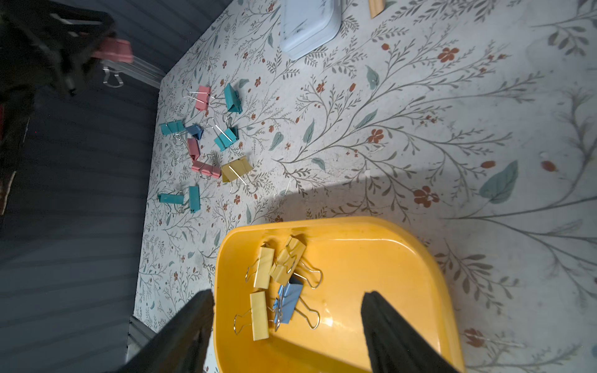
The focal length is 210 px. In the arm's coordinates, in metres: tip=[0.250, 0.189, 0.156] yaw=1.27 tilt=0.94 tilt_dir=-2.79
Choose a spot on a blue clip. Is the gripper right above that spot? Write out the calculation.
Blue clip: pixel (193, 189)
Going straight down, the gripper lands at: (385, 267)
Error right in the image: about -0.382 m
Error up in the image: about 0.117 m
Image right, in the arm's axes = (cos(yaw), sin(yaw)) = (cos(1.27), sin(1.27)) = (0.296, 0.955)
Image up, in the arm's axes = (-sin(yaw), cos(yaw)) = (-0.955, 0.296)
Move = error right * image right + error up * image up = -0.382 * (0.296, 0.955) + 0.117 * (-0.955, 0.296) = (-0.225, -0.330) m
New position = tip + move = (0.250, 0.189) + (-0.225, -0.330) = (0.025, -0.141) m
Length of the move = sqrt((-0.225)^2 + (-0.330)^2) = 0.399 m
Lined up (within 0.02 m)? 0.399 >= 0.02, so no
